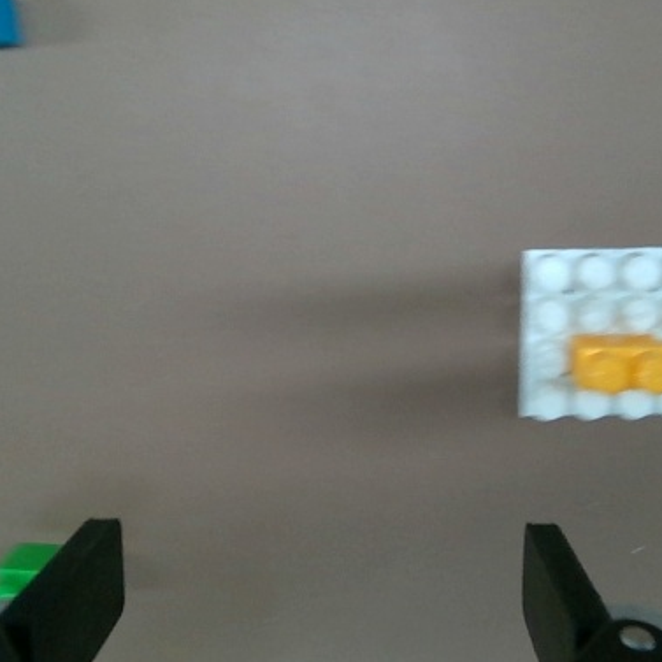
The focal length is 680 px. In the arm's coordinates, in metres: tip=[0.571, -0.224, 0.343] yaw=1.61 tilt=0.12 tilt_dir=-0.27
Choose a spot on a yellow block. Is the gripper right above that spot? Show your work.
Yellow block: pixel (611, 364)
Spot straight below the gripper: (371, 270)
Error right in the picture: about 0.163 m
Error up in the picture: about -0.055 m
Picture right, in the arm's axes = (cos(yaw), sin(yaw)) = (cos(1.61), sin(1.61)) = (-0.039, 0.999)
Picture up, in the arm's axes = (-sin(yaw), cos(yaw)) = (-0.999, -0.039)
Move = error right * picture right + error up * picture up = 0.163 * (-0.039, 0.999) + (-0.055) * (-0.999, -0.039) = (0.049, 0.165) m
Target = tip + move = (0.571, -0.224) + (0.049, 0.165) = (0.620, -0.059) m
Distance to move = sqrt(0.049^2 + 0.165^2) = 0.172 m
Lined up (within 0.02 m)? 0.172 >= 0.02, so no
